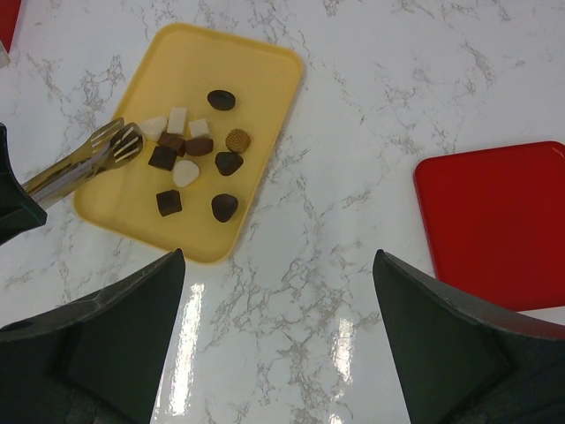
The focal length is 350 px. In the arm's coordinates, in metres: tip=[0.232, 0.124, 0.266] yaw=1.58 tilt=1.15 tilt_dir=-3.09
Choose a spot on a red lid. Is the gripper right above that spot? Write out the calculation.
Red lid: at (493, 203)
Spot straight below the gripper: (299, 293)
Error right in the picture ≈ 0.226 m
Error up in the picture ≈ 0.097 m
Picture right, in the arm's axes = (cos(yaw), sin(yaw)) = (cos(1.58), sin(1.58)) = (-0.009, 1.000)
Picture up, in the arm's axes = (-sin(yaw), cos(yaw)) = (-1.000, -0.009)
Move = error right × picture right + error up × picture up = 0.226 × (-0.009, 1.000) + 0.097 × (-1.000, -0.009) = (-0.099, 0.225) m
Goal = tip + move = (0.232, 0.124) + (-0.099, 0.225) = (0.133, 0.349) m
Distance to move = √((-0.099)² + 0.225²) = 0.246 m
Lined up (within 0.02 m)? 0.246 ≥ 0.02, so no
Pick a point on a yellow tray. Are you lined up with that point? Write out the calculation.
Yellow tray: at (191, 61)
Spot straight below the gripper: (299, 293)
Error right in the picture ≈ -0.146 m
Error up in the picture ≈ 0.317 m
Picture right, in the arm's axes = (cos(yaw), sin(yaw)) = (cos(1.58), sin(1.58)) = (-0.009, 1.000)
Picture up, in the arm's axes = (-sin(yaw), cos(yaw)) = (-1.000, -0.009)
Move = error right × picture right + error up × picture up = -0.146 × (-0.009, 1.000) + 0.317 × (-1.000, -0.009) = (-0.316, -0.149) m
Goal = tip + move = (0.232, 0.124) + (-0.316, -0.149) = (-0.084, -0.025) m
Distance to move = √((-0.316)² + (-0.149)²) = 0.349 m
Lined up (within 0.02 m)? 0.349 ≥ 0.02, so no
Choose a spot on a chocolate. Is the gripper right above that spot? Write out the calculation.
Chocolate: at (228, 162)
Spot straight below the gripper: (299, 293)
Error right in the picture ≈ -0.084 m
Error up in the picture ≈ 0.155 m
Picture right, in the arm's axes = (cos(yaw), sin(yaw)) = (cos(1.58), sin(1.58)) = (-0.009, 1.000)
Picture up, in the arm's axes = (-sin(yaw), cos(yaw)) = (-1.000, -0.009)
Move = error right × picture right + error up × picture up = -0.084 × (-0.009, 1.000) + 0.155 × (-1.000, -0.009) = (-0.154, -0.085) m
Goal = tip + move = (0.232, 0.124) + (-0.154, -0.085) = (0.078, 0.039) m
Distance to move = √((-0.154)² + (-0.085)²) = 0.176 m
Lined up (within 0.02 m)? 0.176 ≥ 0.02, so no
